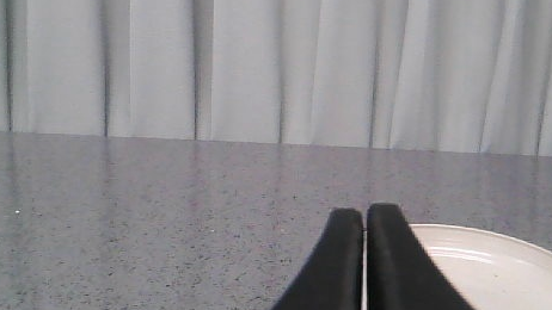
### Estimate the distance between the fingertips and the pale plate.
approximately 34.6 cm

